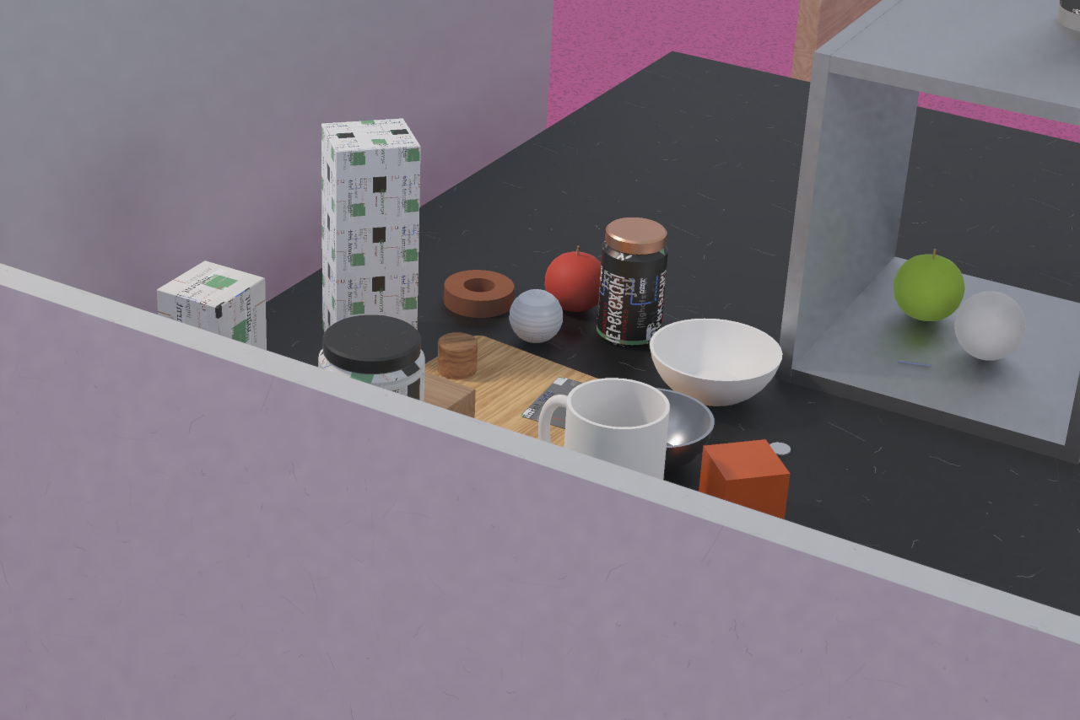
Find the depth of point x=612, y=334. Roughly is fine. Reply in plain English. -> Depth: 6 feet.
Nearer to camera: point x=748, y=502, or the ball at x=536, y=316? Reply in plain English. -> Point x=748, y=502 is closest.
I want to know how far the coin at x=780, y=448 is from the ball at x=536, y=316. Roughly is fine. Reply in plain English. -> Close to 1 foot.
I'd like to know which is nearer the camera: point x=316, y=259 or the bowl at x=715, y=359. Reply in plain English. -> The bowl at x=715, y=359 sits closer.
am i right that point x=591, y=39 is further from camera than the coin at x=780, y=448
Write 1 for yes and 0 for no. -> 1
Which object lies further away from the lens, point x=831, y=287 or point x=863, y=622? Reply in plain English. -> Looks like point x=831, y=287.
